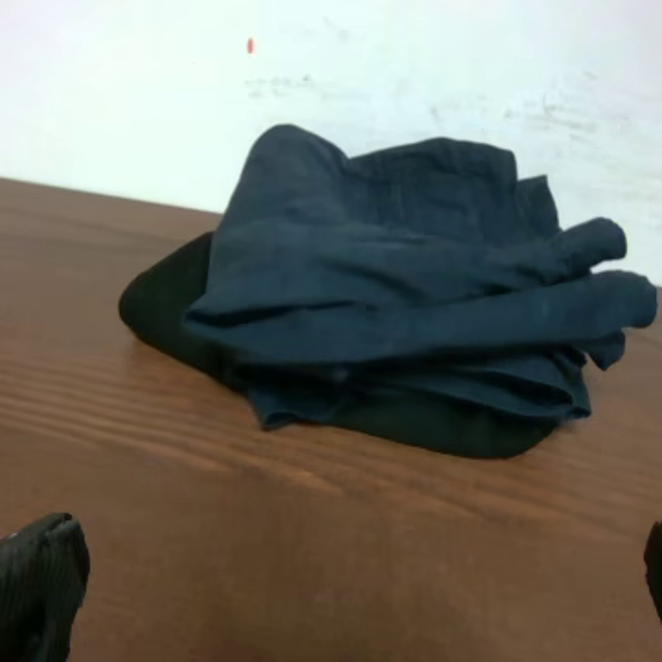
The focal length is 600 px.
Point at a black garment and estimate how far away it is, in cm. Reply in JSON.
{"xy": [399, 282], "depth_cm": 31.7}
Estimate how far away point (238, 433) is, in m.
0.353
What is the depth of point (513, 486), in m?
0.345
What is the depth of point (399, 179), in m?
0.474
